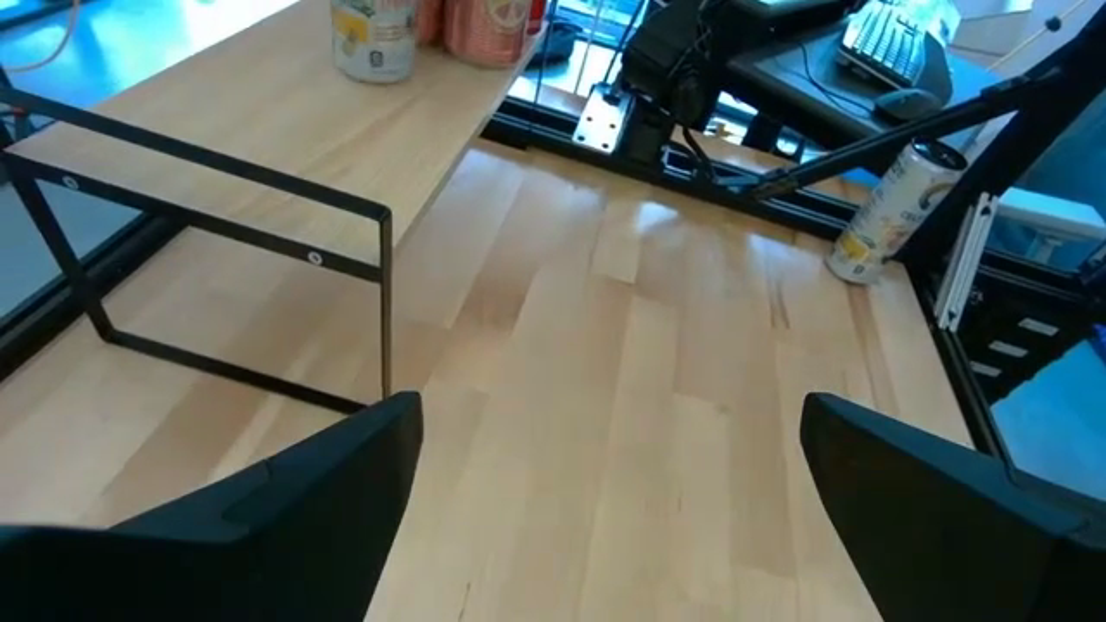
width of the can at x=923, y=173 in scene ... 56 mm
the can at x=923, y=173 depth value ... 524 mm
